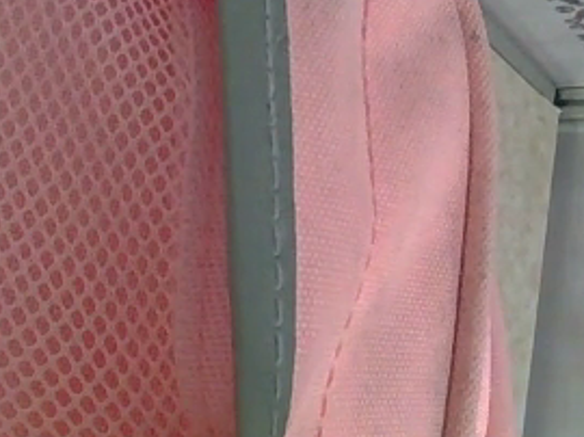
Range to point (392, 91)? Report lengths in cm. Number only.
14.8
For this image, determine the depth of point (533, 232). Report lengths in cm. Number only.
78.8
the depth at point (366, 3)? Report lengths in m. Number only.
0.144
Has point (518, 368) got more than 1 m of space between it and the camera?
no
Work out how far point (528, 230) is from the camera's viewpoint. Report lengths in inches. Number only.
30.8
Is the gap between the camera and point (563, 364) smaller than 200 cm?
yes
